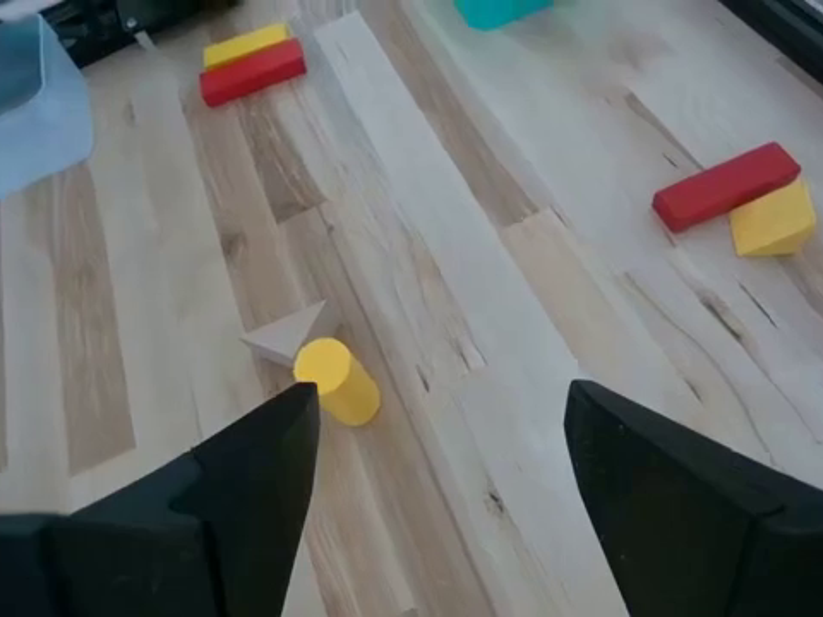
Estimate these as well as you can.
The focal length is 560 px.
**In this wrist-cam shot, is the yellow block at (326, 365) on the left or the right side of the fingers?**
left

**In gripper-forward terms, how far away is the red block at (731, 185) from the tips (inches)?**
9.1

**Please give the horizontal and the vertical move that line up the jaws with the red block at (731, 185). Measure in inches. Count right and up as positive.**
(7.3, 0.4)

**How far forward of the tool tip is the yellow block at (326, 365), along the tool axis (inches)?**
6.0

